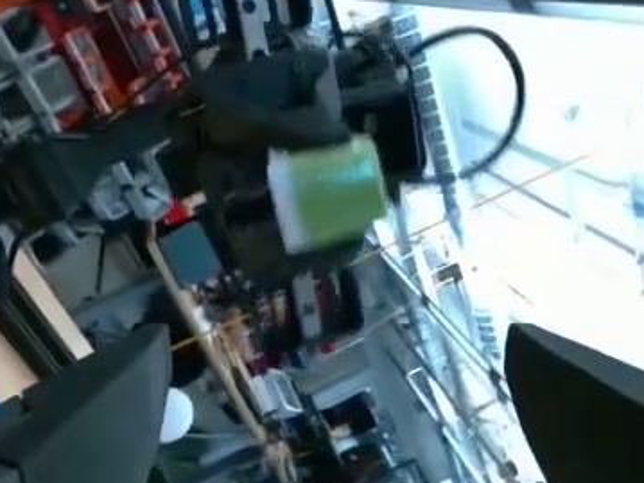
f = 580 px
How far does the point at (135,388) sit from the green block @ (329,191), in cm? 10.3 cm
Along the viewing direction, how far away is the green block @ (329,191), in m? 0.176 m
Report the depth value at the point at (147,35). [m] 2.082 m
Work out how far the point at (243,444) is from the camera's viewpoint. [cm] 296.8 cm
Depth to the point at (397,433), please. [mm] 4727 mm
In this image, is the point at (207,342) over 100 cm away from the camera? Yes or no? yes
